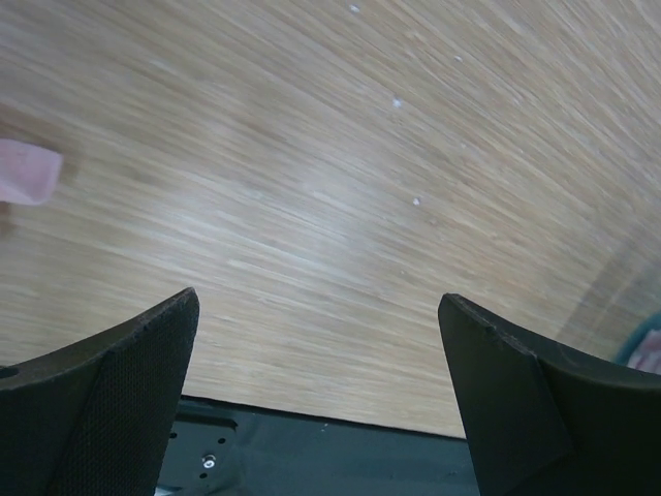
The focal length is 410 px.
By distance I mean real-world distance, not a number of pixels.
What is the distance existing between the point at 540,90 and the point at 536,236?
0.129 metres

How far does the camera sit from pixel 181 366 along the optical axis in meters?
0.129

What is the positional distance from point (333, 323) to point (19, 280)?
0.215 meters

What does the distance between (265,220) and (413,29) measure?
0.157m

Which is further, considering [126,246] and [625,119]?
[625,119]

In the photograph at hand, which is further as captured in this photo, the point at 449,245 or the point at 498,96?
the point at 449,245

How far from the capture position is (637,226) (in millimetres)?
409

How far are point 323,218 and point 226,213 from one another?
0.068m

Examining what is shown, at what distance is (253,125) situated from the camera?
0.821ft

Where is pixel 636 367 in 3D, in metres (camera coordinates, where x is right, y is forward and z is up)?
(0.370, 0.486, -0.142)

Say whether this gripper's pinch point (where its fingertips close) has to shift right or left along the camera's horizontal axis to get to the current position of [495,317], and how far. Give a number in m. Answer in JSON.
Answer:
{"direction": "right", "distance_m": 0.050}

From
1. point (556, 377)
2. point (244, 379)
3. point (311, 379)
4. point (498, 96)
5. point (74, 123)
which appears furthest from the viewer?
point (311, 379)

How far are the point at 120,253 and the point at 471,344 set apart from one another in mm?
224

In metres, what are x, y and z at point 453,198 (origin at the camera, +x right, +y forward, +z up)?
(0.097, 0.321, 0.041)

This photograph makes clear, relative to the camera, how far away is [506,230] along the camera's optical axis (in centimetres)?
35.3

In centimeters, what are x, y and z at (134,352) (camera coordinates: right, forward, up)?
(-4.8, 9.7, -2.5)

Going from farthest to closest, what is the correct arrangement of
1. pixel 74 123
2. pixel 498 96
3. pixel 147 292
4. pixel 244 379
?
pixel 244 379, pixel 498 96, pixel 147 292, pixel 74 123

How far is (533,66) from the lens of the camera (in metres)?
0.294

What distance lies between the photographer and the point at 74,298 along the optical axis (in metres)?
0.258

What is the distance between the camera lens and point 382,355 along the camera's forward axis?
36.7 cm

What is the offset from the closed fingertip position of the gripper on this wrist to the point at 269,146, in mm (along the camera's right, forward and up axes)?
(-36, 109, 85)

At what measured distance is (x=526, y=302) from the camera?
0.400 metres

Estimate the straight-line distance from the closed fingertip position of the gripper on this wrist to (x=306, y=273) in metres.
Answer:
0.157

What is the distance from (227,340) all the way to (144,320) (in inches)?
8.12

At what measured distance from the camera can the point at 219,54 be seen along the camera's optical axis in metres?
0.228

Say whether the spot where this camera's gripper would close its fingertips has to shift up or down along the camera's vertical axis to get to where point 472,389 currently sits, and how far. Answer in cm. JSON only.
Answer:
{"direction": "down", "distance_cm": 2.2}

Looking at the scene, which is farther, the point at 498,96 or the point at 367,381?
the point at 367,381
